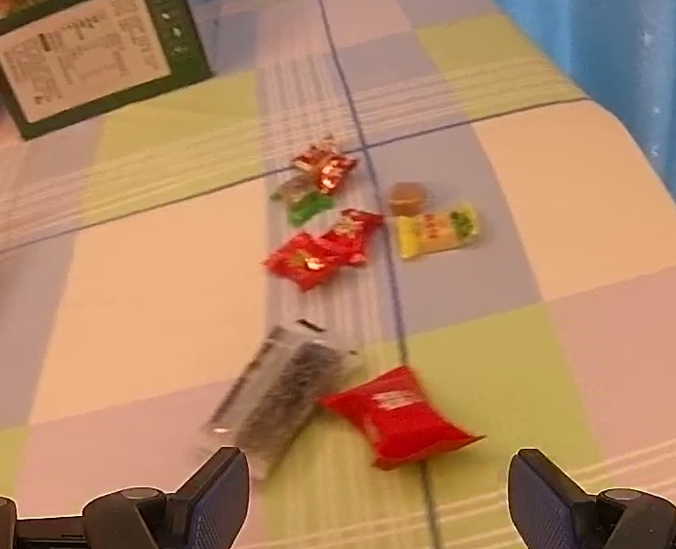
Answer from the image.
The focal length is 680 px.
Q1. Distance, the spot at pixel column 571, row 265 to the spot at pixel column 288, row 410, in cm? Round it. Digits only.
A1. 17

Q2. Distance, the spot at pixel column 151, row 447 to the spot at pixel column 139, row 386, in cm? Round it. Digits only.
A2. 4

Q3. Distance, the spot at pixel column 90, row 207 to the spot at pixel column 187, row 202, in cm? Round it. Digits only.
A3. 9

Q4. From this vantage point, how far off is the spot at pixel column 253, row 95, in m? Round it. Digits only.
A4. 0.57

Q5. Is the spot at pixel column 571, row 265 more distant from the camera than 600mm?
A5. no

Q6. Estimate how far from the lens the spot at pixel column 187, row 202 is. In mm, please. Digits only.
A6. 478

